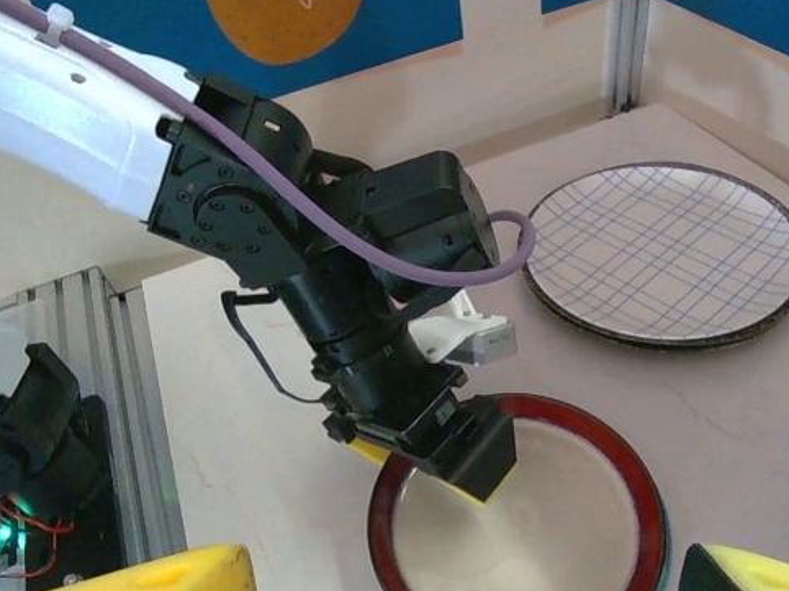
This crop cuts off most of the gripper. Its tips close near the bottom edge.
How far to go forward till I'm level with the red-rimmed cream plate at (x=554, y=552) (mm)? Format: JSON -> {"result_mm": 274}
How far should you strafe to line up with the red-rimmed cream plate at (x=554, y=552) (mm)? Format: JSON Use signs: + is left. -> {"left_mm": -63}
